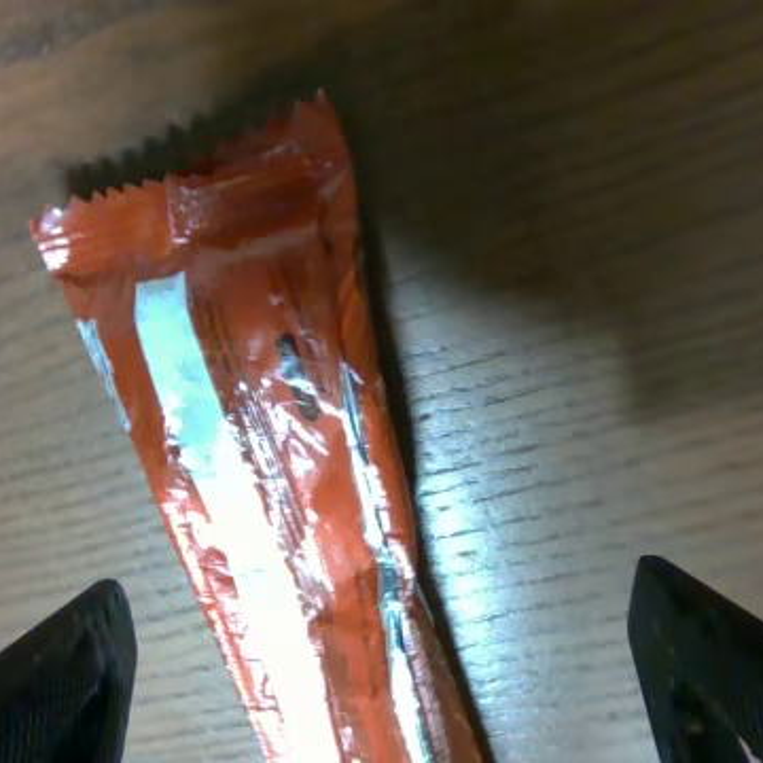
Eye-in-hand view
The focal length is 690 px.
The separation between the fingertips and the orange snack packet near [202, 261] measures 58 mm.
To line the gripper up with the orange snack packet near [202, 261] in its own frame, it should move 24 mm to the left and 44 mm up.
